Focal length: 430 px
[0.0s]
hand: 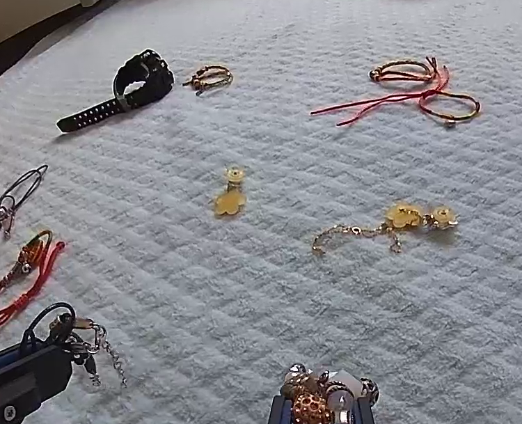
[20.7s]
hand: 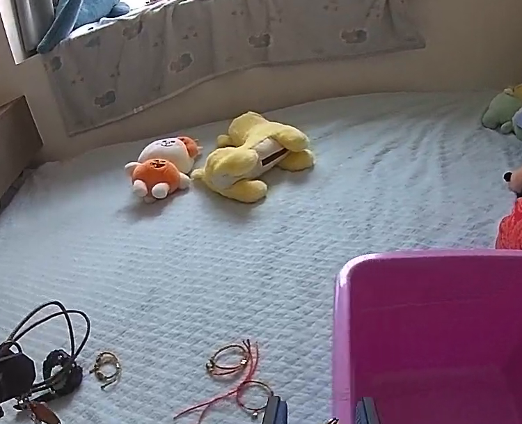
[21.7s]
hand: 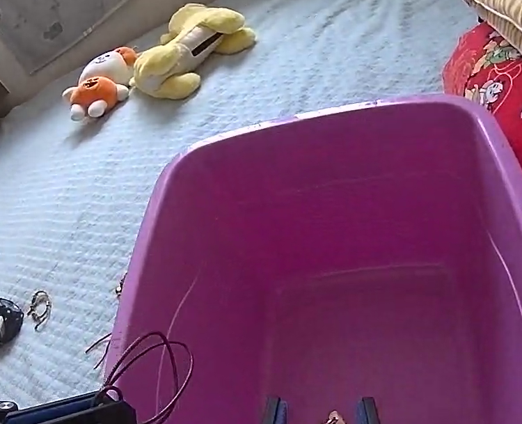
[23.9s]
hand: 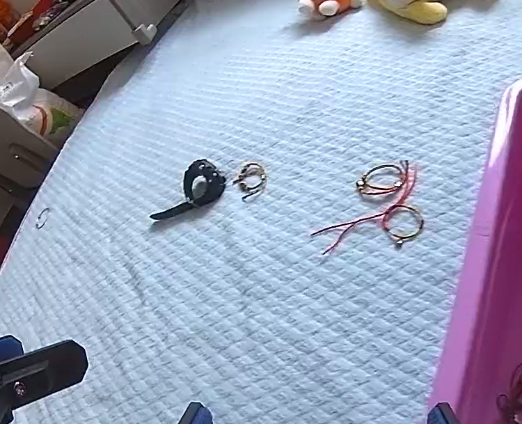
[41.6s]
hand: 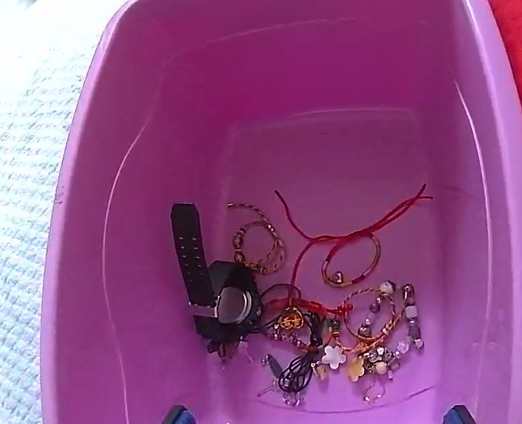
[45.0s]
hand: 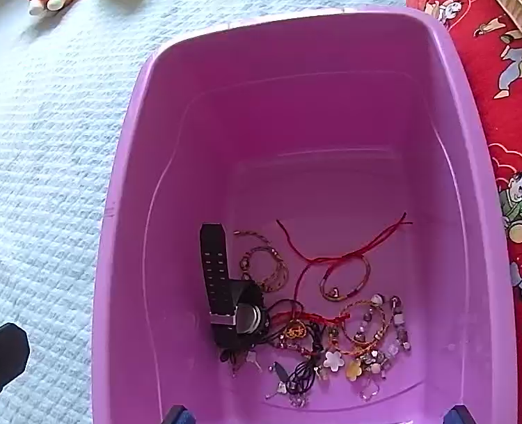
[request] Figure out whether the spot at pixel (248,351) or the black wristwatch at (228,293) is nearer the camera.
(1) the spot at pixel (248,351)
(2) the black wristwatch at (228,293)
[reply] 2
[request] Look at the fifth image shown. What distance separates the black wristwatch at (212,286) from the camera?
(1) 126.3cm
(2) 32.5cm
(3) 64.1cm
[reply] 2
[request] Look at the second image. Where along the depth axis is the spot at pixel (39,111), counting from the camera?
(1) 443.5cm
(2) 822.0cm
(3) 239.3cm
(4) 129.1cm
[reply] 4
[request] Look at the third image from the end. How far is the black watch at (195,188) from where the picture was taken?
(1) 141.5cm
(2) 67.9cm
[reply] 2
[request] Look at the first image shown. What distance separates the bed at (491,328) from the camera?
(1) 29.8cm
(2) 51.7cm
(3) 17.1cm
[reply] 3
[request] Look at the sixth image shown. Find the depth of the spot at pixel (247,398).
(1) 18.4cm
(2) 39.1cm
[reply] 2
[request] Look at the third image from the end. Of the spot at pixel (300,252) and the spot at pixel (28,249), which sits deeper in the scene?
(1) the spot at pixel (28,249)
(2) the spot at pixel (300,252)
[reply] 1
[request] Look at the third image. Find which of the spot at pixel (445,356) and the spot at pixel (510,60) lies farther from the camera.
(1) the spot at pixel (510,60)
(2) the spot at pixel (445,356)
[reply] 2
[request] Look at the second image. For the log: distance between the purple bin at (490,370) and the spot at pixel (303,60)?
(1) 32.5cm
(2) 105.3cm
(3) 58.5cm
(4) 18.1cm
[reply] 2
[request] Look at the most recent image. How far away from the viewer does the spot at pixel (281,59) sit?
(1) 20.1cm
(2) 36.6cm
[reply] 2
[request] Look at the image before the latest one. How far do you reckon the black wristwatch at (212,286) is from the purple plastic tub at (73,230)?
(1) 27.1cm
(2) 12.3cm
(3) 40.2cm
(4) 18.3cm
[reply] 2
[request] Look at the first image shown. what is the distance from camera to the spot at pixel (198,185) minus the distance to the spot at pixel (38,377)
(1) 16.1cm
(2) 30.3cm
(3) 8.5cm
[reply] 1
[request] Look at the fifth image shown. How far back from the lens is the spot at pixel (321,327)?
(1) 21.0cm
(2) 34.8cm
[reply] 2
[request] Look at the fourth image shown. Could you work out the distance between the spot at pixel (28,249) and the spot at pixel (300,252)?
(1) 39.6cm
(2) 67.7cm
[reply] 2
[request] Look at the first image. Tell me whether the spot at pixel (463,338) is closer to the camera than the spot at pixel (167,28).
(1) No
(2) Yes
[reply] 2
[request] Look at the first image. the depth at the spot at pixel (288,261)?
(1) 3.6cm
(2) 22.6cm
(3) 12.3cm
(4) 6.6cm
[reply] 2
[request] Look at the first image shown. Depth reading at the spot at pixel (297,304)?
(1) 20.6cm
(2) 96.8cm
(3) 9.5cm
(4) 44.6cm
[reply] 1
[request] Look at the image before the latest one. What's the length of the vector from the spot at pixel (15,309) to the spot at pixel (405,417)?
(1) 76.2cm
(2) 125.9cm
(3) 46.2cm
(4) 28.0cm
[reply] 3
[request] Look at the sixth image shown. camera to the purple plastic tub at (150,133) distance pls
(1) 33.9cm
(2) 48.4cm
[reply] 1
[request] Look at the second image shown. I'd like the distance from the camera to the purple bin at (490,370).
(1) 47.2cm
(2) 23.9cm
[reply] 1
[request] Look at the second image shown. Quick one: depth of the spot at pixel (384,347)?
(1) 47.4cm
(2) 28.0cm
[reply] 1
